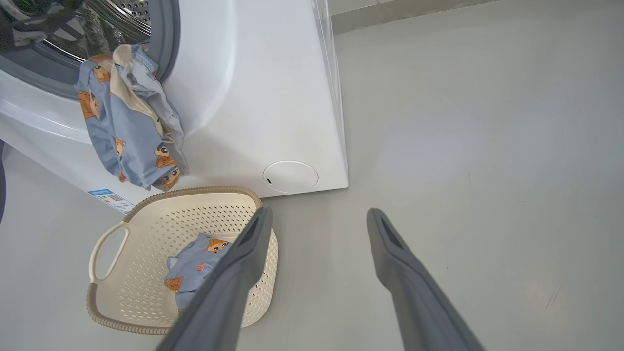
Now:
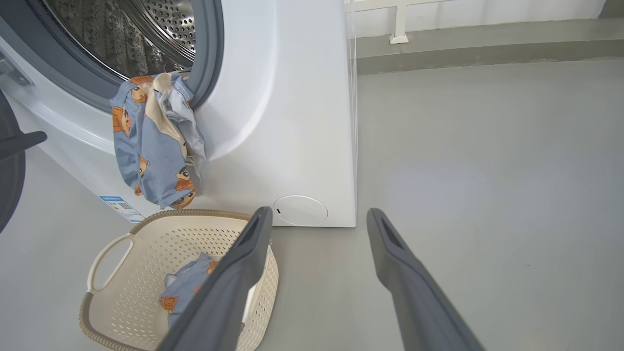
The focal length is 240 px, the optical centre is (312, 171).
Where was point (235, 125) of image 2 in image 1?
[206, 95]
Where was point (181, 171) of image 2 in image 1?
[159, 148]
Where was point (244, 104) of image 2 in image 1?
[213, 68]
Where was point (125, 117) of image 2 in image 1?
[92, 100]
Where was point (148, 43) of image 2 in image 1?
[109, 25]
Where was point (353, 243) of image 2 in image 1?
[348, 206]
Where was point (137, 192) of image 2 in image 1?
[122, 178]
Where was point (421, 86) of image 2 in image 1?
[402, 38]
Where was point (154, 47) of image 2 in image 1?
[115, 29]
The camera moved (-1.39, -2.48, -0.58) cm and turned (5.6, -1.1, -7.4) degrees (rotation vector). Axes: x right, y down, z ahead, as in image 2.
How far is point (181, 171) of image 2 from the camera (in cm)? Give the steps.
Match in image 1: (159, 148)
Lens distortion: small
Without the rotation = (159, 148) rotated by (-5.6, 1.1, 7.4) degrees = (169, 153)
Parallax in y = 153 - 171 = -18 px
Pixels from centre = 153 - 171 = -18 px
Depth = (focal length * move down - pixels from centre * move ahead) / parallax = (240 * (-2.48) - (-18) * (-0.58)) / (-18) = (-595.2 - 10.44) / (-18) = -605.64 / (-18) = 33.6 cm
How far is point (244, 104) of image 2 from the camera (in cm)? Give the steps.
Match in image 1: (213, 68)
Lens distortion: small
Without the rotation = (213, 68) rotated by (-5.6, 1.1, 7.4) degrees = (234, 84)
Parallax in y = 84 - 104 = -20 px
Pixels from centre = 84 - 171 = -87 px
Depth = (focal length * move down - pixels from centre * move ahead) / parallax = (240 * (-2.48) - (-87) * (-0.58)) / (-20) = (-595.2 - 50.46) / (-20) = -645.66 / (-20) = 32.3 cm
